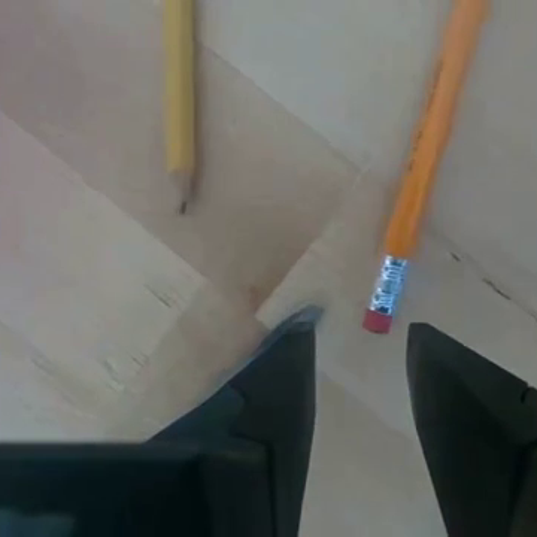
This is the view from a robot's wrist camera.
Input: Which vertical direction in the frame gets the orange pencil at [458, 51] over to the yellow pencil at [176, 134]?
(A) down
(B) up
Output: A
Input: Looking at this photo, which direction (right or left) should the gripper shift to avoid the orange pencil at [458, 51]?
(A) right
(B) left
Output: B
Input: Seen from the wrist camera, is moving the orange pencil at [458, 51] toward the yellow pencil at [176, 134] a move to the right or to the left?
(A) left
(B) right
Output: A
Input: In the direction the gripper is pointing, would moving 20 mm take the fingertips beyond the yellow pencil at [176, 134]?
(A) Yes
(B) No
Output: B
